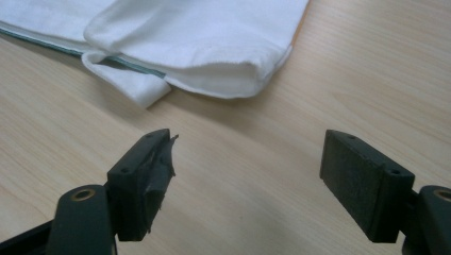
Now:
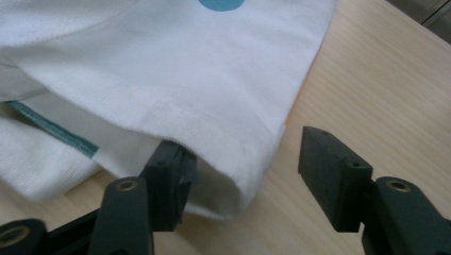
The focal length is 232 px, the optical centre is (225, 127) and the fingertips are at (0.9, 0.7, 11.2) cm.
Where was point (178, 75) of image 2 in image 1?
[206, 32]
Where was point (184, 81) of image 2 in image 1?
[211, 34]
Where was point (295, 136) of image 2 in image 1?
[301, 61]
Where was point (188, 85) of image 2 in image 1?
[214, 36]
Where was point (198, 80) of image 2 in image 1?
[220, 32]
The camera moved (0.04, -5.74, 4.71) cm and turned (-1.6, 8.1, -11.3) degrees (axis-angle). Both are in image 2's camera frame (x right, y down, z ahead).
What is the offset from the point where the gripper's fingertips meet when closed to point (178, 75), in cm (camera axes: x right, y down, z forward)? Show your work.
Match in image 1: (206, 32)
Lens distortion: small
With the camera's turn undone = (206, 32) rotated by (1.6, -8.1, 11.3) degrees = (193, 18)
Parallax in y = 18 - 75 = -57 px
Pixels from centre = 18 - 127 = -109 px
Depth = (focal length · move down - pixels from centre · move ahead) / parallax = (232 · (-5.74) - (-109) · 4.71) / (-57) = (-1331.68 - (-513.39)) / (-57) = -818.29 / (-57) = 14.4 cm
Right of the camera = (x - centre x) · depth / focal length = (178 - 225) · 14.4 / 232 = -2.9 cm
Down from the camera = (y - centre y) · depth / focal length = (75 - 127) · 14.4 / 232 = -3.2 cm
Offset = (right, down, depth) - fingertips = (-2.9, -3.2, 14.4) - (0.9, 0.7, 11.2) = (-3.8, -3.9, 3.2) cm
Would the fingertips close on that exact spot? no
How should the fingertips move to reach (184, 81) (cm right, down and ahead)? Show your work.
Match in image 1: (211, 34)
Lens distortion: small
With the camera's turn undone = (211, 34) rotated by (1.6, -8.1, 11.3) degrees = (197, 21)
Parallax in y = 21 - 81 = -60 px
Pixels from centre = 21 - 127 = -106 px
Depth = (focal length · move down - pixels from centre · move ahead) / parallax = (232 · (-5.74) - (-106) · 4.71) / (-60) = (-1331.68 - (-499.26)) / (-60) = -832.42 / (-60) = 13.9 cm
Right of the camera = (x - centre x) · depth / focal length = (184 - 225) · 13.9 / 232 = -2.5 cm
Down from the camera = (y - centre y) · depth / focal length = (81 - 127) · 13.9 / 232 = -2.8 cm
Offset = (right, down, depth) - fingertips = (-2.5, -2.8, 13.9) - (0.9, 0.7, 11.2) = (-3.4, -3.5, 2.7) cm
Would the fingertips close on that exact spot? no
